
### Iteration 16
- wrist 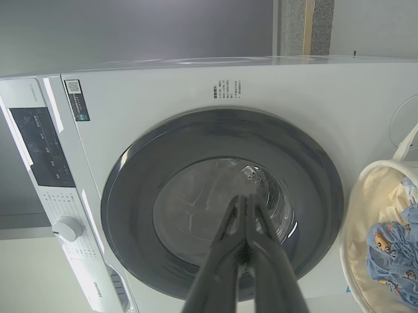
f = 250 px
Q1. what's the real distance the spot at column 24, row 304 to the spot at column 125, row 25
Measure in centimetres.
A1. 163.6 centimetres

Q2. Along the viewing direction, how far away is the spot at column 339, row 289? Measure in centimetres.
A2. 60.8 centimetres

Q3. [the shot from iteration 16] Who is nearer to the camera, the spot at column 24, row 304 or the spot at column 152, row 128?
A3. the spot at column 152, row 128

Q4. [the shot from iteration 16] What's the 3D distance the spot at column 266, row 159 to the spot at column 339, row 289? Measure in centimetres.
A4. 45.2 centimetres


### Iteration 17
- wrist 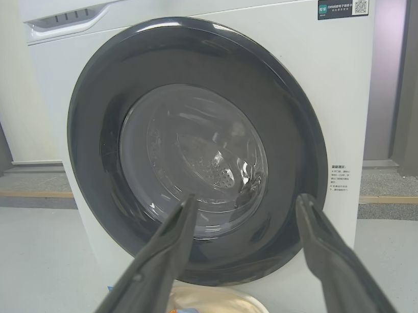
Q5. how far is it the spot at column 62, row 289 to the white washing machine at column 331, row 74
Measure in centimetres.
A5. 101.3 centimetres

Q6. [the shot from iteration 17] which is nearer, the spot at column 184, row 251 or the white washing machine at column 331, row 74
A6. the spot at column 184, row 251


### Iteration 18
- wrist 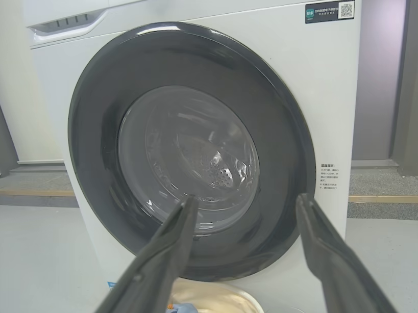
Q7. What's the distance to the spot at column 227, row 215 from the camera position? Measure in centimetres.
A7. 51.4 centimetres


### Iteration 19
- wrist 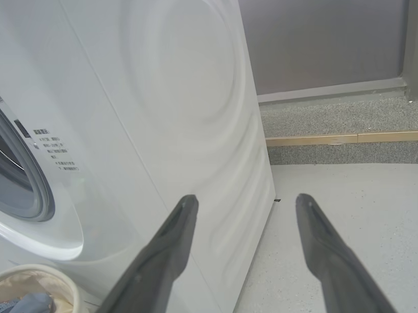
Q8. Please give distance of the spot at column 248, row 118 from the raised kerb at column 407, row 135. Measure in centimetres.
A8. 51.6 centimetres

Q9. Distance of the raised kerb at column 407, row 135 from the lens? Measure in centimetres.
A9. 66.9 centimetres

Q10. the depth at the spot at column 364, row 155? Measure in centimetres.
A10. 75.4 centimetres

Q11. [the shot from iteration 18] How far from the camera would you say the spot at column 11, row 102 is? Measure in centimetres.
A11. 173.1 centimetres

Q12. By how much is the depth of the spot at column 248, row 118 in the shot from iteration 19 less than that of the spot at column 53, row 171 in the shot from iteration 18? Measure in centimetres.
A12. 122.5 centimetres


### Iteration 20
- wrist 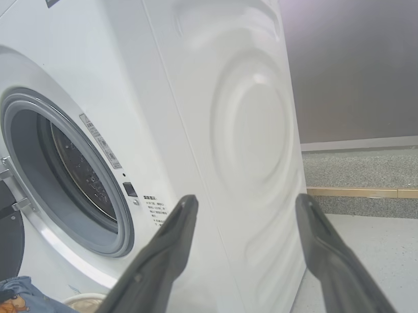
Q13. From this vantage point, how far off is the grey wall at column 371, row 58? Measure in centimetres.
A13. 91.4 centimetres

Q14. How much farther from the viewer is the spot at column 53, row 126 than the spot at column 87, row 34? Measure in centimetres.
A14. 33.0 centimetres


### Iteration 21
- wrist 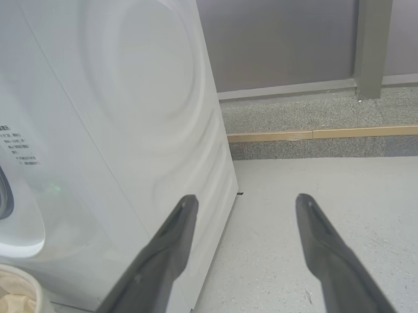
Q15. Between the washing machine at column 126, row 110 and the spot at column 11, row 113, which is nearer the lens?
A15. the spot at column 11, row 113

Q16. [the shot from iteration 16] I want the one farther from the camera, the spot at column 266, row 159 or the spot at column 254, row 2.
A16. the spot at column 254, row 2

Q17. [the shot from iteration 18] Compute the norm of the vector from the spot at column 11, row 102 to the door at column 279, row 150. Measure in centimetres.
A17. 192.0 centimetres

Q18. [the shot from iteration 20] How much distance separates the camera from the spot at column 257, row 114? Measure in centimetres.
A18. 44.1 centimetres

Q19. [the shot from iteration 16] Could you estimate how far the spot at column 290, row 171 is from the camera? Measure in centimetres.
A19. 45.0 centimetres

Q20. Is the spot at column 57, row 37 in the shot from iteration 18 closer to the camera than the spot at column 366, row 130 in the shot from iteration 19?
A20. yes

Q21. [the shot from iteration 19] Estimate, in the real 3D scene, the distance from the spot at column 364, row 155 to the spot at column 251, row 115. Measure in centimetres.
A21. 45.8 centimetres

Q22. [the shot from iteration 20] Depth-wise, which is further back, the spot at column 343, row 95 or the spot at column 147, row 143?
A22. the spot at column 343, row 95

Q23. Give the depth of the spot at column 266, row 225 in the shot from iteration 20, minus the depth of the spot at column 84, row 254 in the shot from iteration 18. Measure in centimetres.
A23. -58.4 centimetres

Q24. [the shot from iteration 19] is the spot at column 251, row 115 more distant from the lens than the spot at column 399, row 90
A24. no

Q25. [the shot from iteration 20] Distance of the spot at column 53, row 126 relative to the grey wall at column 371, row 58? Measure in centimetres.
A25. 107.7 centimetres

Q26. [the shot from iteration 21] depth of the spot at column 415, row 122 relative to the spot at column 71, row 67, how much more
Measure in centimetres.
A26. 42.9 centimetres

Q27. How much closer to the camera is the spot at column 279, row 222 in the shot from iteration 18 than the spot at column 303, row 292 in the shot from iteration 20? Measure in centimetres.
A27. 19.5 centimetres

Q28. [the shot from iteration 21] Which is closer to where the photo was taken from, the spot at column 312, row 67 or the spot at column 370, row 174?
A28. the spot at column 370, row 174

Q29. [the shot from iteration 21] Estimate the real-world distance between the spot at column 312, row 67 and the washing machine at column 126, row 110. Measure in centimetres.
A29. 94.8 centimetres

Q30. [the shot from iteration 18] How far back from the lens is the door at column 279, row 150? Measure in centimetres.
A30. 39.7 centimetres

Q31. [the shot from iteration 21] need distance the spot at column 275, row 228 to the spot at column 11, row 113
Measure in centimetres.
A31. 59.4 centimetres

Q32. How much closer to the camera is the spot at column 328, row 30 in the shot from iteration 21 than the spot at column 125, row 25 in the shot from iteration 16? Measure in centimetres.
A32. 33.5 centimetres

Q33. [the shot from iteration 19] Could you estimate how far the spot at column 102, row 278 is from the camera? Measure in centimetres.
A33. 44.3 centimetres

